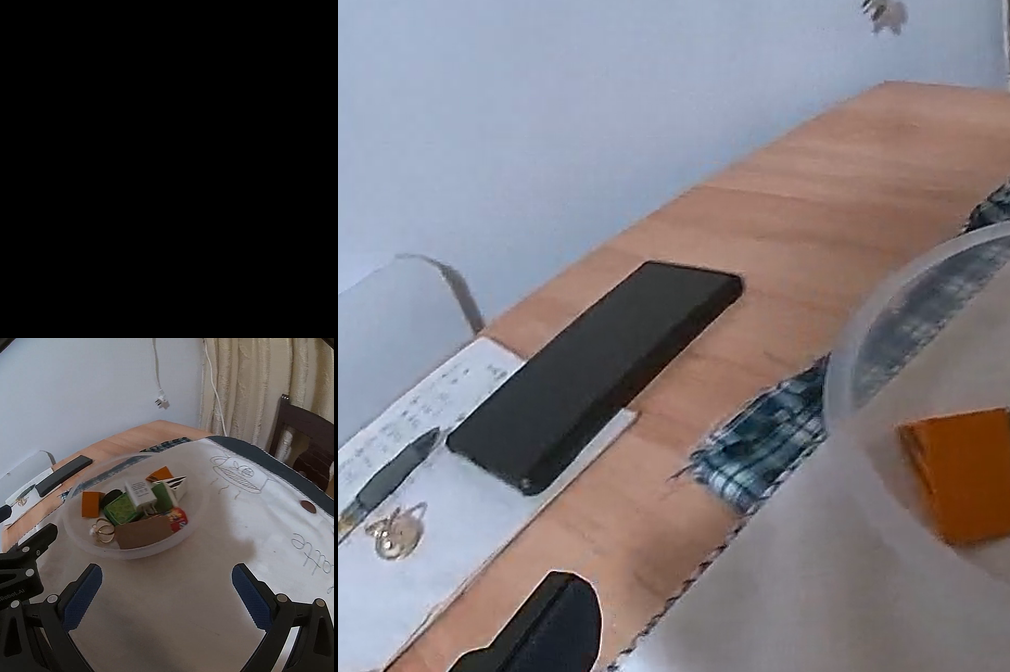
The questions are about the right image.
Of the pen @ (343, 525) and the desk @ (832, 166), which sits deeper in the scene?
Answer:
desk
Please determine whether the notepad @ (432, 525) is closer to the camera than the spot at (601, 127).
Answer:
yes
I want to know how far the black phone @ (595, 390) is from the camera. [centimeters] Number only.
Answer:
30.4
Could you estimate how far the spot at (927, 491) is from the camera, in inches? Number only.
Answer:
7.9
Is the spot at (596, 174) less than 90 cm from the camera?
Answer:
yes
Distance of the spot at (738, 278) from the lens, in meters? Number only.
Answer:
0.351
